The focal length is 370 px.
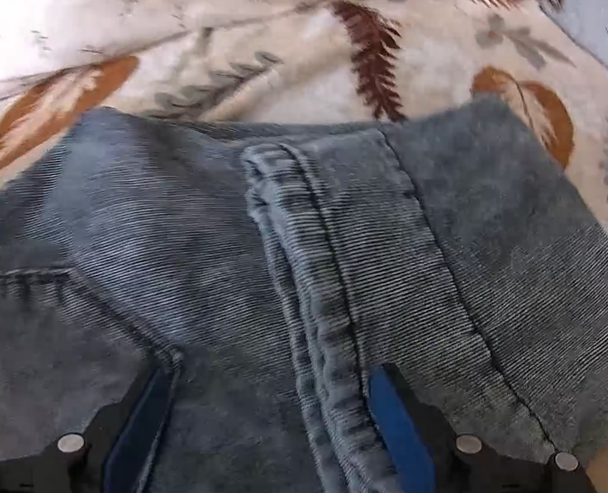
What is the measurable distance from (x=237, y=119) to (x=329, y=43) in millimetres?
122

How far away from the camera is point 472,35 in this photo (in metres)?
0.31

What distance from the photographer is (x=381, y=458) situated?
0.300ft

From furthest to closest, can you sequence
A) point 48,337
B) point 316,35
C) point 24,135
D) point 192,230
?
point 316,35 > point 24,135 > point 192,230 > point 48,337

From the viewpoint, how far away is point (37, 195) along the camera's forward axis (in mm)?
137

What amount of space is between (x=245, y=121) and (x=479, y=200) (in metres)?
0.13

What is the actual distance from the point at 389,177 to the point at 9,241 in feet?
0.54

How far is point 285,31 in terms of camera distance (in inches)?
10.61

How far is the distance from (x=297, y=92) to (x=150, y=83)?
105 mm

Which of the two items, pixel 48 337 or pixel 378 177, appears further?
pixel 378 177

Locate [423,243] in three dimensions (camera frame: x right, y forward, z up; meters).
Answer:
(0.046, 0.135, 0.001)

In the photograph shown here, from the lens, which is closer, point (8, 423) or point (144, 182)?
point (8, 423)

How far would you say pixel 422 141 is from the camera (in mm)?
162

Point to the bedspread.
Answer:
[439, 62]

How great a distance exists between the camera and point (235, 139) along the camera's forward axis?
0.17m

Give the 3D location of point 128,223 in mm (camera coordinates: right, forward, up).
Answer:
(-69, 133, 10)

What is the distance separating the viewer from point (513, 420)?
0.10 meters

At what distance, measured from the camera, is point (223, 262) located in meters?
0.13
